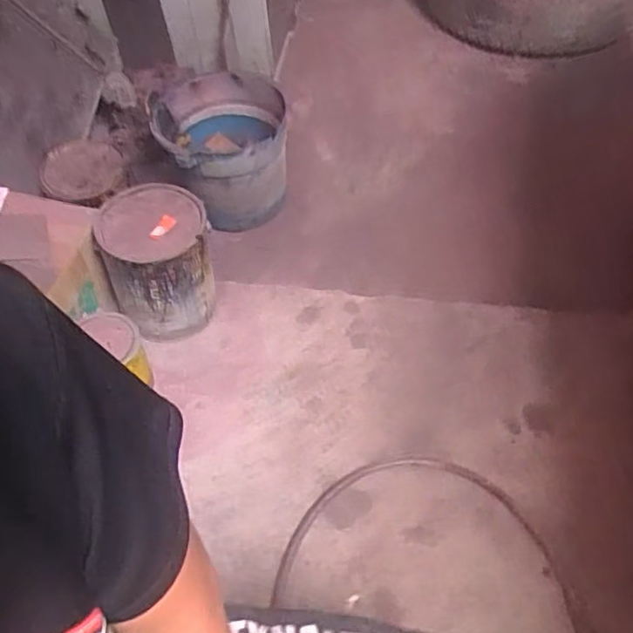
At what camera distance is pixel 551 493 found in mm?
909

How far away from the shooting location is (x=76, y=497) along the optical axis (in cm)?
23.8

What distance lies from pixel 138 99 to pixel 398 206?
0.587m

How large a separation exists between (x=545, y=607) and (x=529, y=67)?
1222mm

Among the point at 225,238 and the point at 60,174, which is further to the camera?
the point at 225,238

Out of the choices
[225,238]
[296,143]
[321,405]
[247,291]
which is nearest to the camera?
[321,405]

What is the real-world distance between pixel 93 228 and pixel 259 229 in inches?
16.63

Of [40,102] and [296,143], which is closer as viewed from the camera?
[40,102]

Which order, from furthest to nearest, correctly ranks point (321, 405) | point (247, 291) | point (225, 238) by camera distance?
point (225, 238) → point (247, 291) → point (321, 405)

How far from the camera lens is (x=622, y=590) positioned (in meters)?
0.827

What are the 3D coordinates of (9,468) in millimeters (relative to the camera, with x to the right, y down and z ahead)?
(-111, 55, 219)

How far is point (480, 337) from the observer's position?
3.473 ft

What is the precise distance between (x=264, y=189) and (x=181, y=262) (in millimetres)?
402

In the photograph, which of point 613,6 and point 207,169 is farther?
point 613,6

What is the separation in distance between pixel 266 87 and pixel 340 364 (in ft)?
1.795

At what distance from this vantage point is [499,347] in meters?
1.052

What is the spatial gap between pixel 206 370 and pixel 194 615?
590mm

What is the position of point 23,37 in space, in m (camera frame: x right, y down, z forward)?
(-0.511, -0.486, 1.062)

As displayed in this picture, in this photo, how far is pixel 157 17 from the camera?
1282 millimetres

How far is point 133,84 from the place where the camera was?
4.160 ft

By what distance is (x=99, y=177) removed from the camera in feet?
3.425

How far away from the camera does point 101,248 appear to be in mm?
837

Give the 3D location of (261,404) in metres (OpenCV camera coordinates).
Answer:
(-0.085, 0.135, 0.933)
